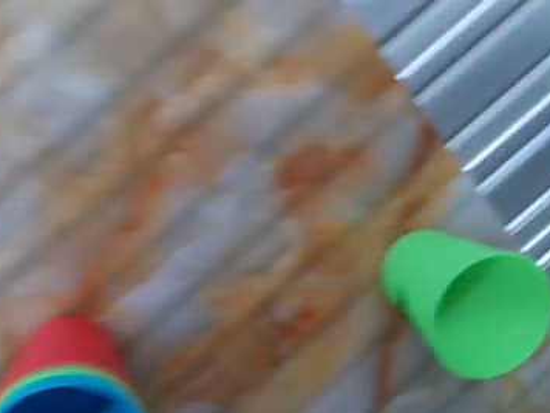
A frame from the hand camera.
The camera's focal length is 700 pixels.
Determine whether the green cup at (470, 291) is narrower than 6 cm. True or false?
False
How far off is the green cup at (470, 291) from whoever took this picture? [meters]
0.452 m
